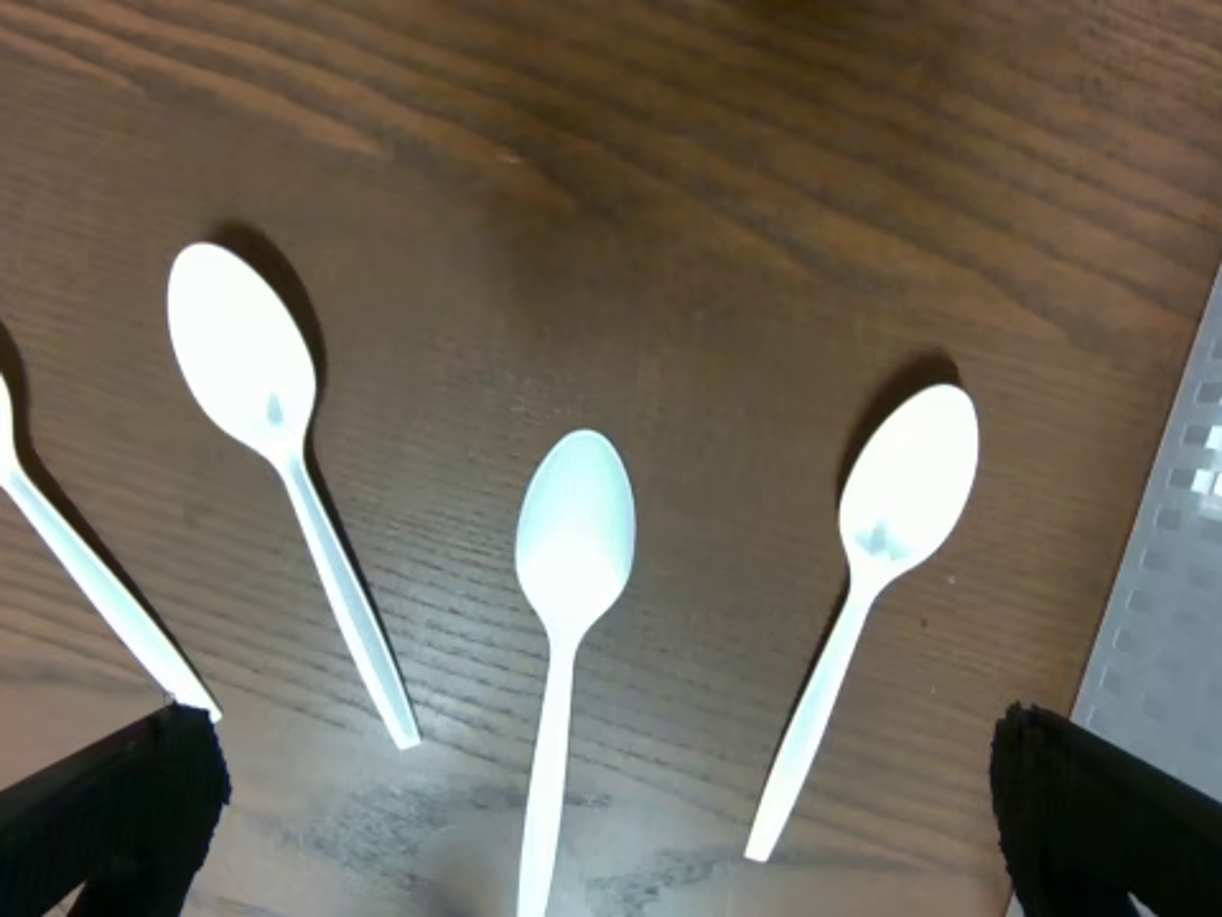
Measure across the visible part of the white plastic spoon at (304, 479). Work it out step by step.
Physical size ≈ 14.0 cm
Edge pixels: (188, 247), (393, 657)
Size in the image = √((393 − 188)² + (657 − 247)²) = 458 px
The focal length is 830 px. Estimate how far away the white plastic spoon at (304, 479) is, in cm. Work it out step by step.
Distance = focal length × physical size ÷ size in the image = 830 × 14.0 ÷ 458 = 25.4 cm
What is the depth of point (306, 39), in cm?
24.7
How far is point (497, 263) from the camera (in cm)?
25.6
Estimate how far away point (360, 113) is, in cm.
25.0
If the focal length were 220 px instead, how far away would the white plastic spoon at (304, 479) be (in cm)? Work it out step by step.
Distance = focal length × physical size ÷ size in the image = 220 × 14.0 ÷ 458 = 6.7 cm
